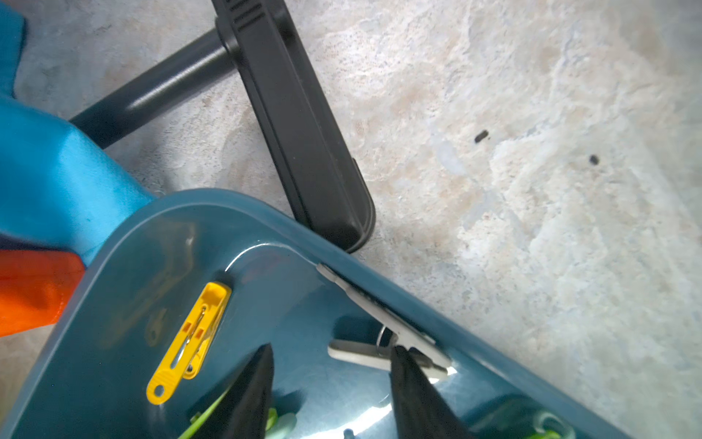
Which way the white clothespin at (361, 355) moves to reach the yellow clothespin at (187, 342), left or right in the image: left.
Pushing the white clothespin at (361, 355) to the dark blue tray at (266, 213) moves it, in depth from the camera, closer
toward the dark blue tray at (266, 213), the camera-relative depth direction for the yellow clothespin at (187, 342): closer
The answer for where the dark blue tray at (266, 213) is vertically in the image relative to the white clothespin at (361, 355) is up.
